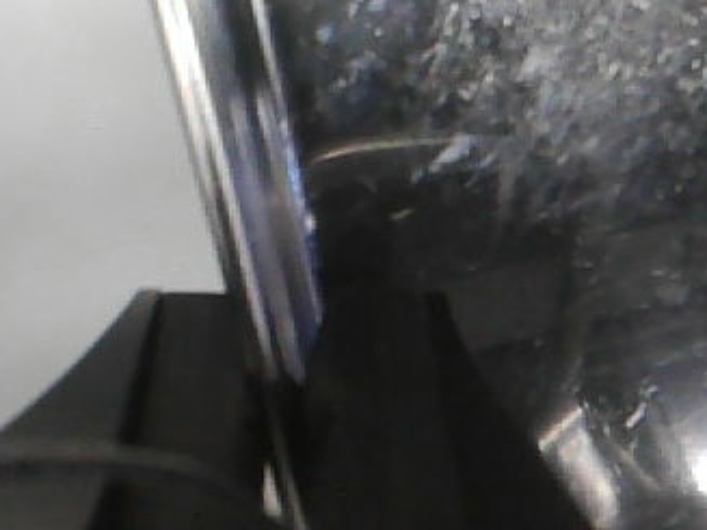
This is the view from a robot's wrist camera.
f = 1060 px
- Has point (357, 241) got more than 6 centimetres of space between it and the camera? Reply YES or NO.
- YES
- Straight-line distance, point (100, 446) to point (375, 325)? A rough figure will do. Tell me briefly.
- roughly 3 centimetres
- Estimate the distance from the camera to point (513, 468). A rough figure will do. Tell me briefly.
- Somewhere near 9 centimetres.
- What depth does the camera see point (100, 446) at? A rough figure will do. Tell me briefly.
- Somewhere near 9 centimetres.
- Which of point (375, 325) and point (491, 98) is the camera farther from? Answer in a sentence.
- Point (491, 98) is further away.
